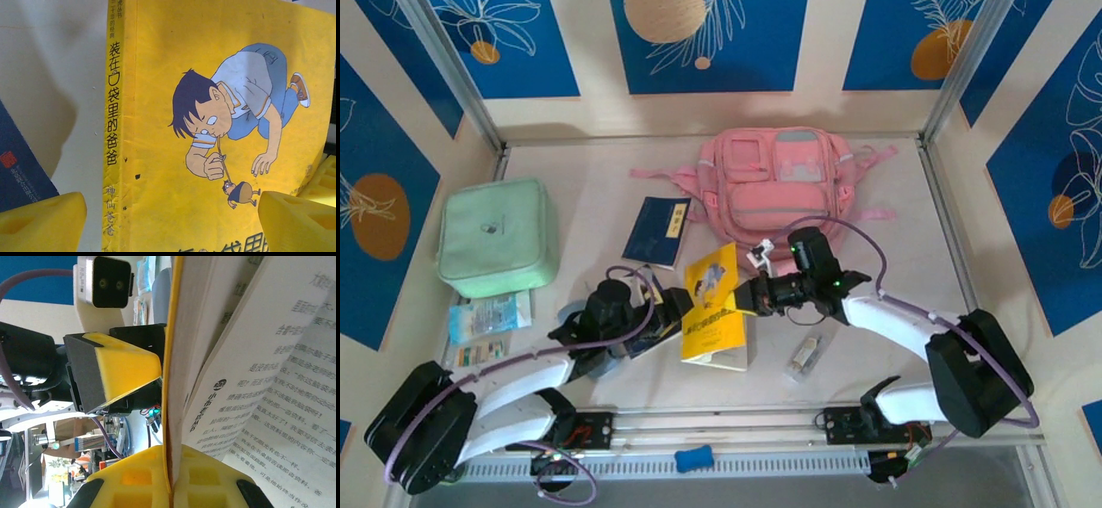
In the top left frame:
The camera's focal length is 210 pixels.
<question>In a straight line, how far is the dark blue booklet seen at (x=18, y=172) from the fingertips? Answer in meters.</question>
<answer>0.080 m.</answer>
